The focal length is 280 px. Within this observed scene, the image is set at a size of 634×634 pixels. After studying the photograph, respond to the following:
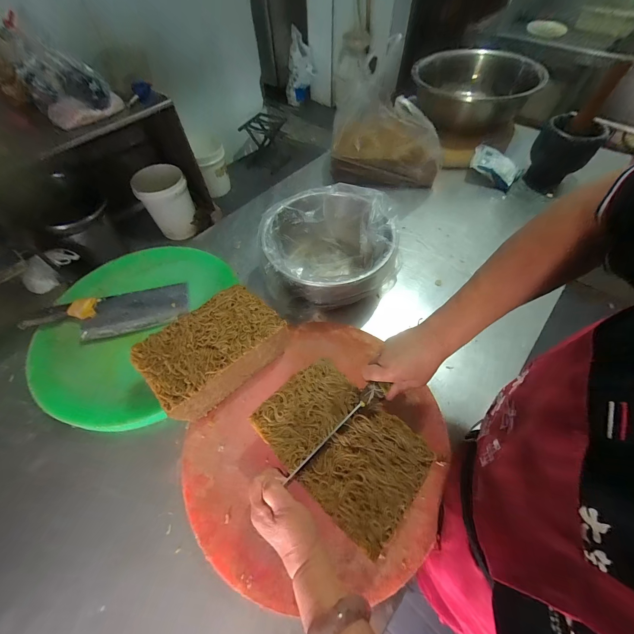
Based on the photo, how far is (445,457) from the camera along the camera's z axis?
1.352 ft

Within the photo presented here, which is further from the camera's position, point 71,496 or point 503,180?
point 503,180

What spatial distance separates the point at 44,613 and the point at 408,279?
766 millimetres

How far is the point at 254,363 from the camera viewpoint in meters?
0.464

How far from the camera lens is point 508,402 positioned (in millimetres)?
247

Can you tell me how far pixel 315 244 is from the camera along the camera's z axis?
62.6cm

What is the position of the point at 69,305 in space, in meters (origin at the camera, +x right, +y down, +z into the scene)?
(-0.501, -0.024, 0.561)

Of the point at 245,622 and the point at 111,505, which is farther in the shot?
the point at 111,505

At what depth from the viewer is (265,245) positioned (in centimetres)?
54.0

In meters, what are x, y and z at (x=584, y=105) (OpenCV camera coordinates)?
(0.604, -0.478, 0.628)

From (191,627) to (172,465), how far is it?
0.640 feet

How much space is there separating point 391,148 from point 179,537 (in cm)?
88.2

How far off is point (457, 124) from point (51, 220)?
5.822ft

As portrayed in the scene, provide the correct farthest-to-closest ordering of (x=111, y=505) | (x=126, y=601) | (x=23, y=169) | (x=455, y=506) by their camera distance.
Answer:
(x=23, y=169)
(x=111, y=505)
(x=126, y=601)
(x=455, y=506)

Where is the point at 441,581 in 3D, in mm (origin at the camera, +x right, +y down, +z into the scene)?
(165, 353, 369)

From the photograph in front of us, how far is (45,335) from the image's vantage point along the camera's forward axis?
533 millimetres

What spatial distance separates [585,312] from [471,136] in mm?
601

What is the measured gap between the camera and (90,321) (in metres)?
0.546

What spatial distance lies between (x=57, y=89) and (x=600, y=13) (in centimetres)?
282.1

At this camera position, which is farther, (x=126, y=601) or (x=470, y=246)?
(x=470, y=246)

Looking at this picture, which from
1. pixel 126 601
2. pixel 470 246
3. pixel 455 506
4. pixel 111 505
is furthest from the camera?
pixel 470 246

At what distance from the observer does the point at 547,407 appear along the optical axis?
0.185m

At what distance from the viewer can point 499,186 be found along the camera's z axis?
771 millimetres
